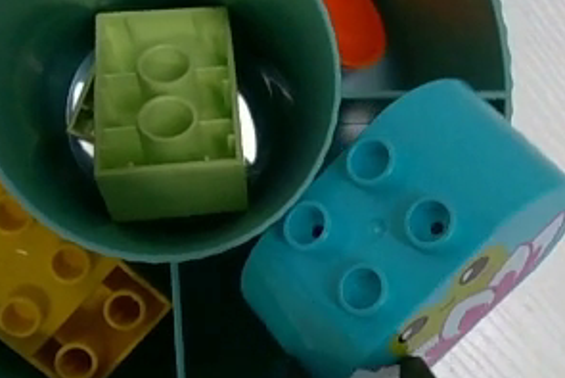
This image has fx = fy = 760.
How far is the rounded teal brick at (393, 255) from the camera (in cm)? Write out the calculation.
True span ≈ 5.8 cm
Opposite edges: (294, 355), (518, 130)
Span in the image = √((518 - 294)² + (355 - 130)²) = 317 px
Distance = focal length · true span / span in the image = 760 · 5.8 / 317 = 13.9 cm
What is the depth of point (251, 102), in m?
0.172
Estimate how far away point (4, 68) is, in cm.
13.3
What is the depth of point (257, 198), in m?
0.158
